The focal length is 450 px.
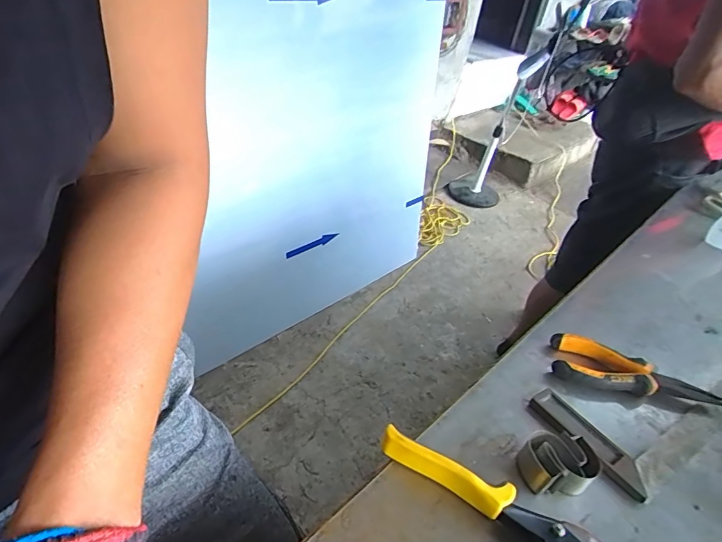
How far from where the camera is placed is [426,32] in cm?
151.1

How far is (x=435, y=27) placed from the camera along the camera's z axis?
1.48 m

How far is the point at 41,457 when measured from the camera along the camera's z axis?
210mm

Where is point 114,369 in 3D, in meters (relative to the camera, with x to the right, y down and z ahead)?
(-0.136, 0.054, 0.237)

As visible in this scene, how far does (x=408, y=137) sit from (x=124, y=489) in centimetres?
159.1

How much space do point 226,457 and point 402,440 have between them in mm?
168

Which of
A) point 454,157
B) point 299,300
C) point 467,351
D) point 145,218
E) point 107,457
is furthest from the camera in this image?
point 454,157

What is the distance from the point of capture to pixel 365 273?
2026 mm

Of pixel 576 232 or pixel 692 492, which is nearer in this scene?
pixel 692 492

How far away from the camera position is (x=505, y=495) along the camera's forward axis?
33.1 cm

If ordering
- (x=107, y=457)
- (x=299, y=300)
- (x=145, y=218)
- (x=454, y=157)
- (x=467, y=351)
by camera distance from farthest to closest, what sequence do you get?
1. (x=454, y=157)
2. (x=299, y=300)
3. (x=467, y=351)
4. (x=145, y=218)
5. (x=107, y=457)

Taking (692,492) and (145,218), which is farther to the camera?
(692,492)

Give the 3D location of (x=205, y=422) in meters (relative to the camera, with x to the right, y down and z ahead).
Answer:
(-0.147, 0.142, 0.407)

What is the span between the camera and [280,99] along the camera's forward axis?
189.0 cm

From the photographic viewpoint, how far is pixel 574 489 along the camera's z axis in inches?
14.21

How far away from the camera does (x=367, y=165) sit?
176.4 cm

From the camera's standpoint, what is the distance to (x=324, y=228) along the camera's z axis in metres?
2.01

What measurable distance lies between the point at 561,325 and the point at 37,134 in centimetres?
50.7

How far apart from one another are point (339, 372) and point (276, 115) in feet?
3.76

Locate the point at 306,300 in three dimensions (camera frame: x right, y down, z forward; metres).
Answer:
(-0.251, 0.132, 2.011)

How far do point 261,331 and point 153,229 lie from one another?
1778mm

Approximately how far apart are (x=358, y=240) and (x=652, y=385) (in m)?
1.63

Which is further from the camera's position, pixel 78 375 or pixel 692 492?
pixel 692 492
